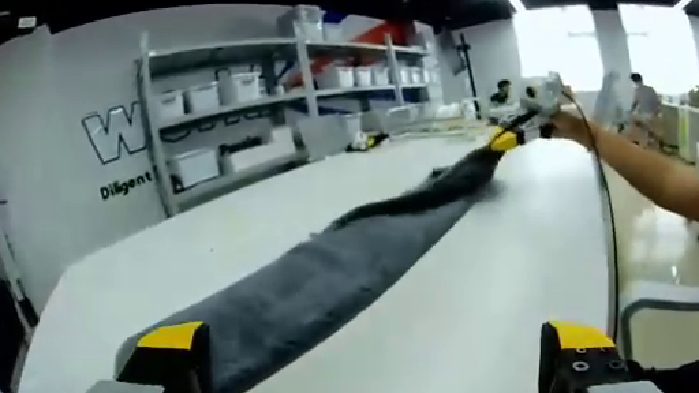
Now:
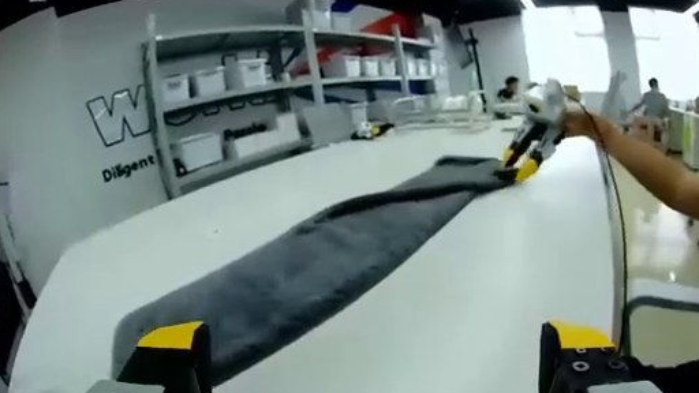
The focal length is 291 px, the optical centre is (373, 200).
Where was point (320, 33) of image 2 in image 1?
[312, 44]
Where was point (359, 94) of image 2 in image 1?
[353, 105]
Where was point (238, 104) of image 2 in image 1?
[233, 118]
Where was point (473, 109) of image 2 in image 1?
[466, 117]
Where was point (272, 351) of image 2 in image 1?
[271, 371]
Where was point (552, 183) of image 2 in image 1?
[546, 190]
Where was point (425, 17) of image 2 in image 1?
[416, 24]
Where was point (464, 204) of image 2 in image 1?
[462, 213]
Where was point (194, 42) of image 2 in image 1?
[187, 58]
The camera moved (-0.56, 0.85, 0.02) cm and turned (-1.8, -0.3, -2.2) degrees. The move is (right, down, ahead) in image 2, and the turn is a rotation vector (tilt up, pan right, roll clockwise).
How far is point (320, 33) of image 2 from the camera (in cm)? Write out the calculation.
Same point in image 1: (312, 44)
Lens distortion: too large to triangulate
Depth by eye ≈ 260.4 cm
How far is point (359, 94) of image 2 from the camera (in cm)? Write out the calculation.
Same point in image 1: (353, 105)
Lens distortion: small
Without the rotation = (353, 105) rotated by (1.8, 0.3, 2.2) degrees = (358, 94)
Disparity in x = 358 - 359 = -1 px, too small to triangulate
Depth by eye ≈ 392.4 cm
